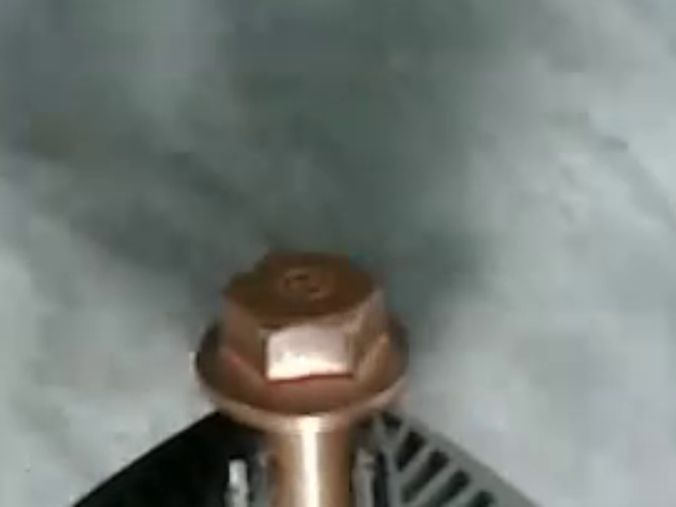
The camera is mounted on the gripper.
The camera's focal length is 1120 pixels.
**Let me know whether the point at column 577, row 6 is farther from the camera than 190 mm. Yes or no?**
No

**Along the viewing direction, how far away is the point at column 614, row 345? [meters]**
I'd estimate 0.145 m.

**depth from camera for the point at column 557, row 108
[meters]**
About 0.133 m from the camera.

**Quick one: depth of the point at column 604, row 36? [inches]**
Close to 5.1 in.

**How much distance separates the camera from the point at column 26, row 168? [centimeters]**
Looks like 13.1 cm.

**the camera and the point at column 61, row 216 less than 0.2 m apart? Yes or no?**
Yes

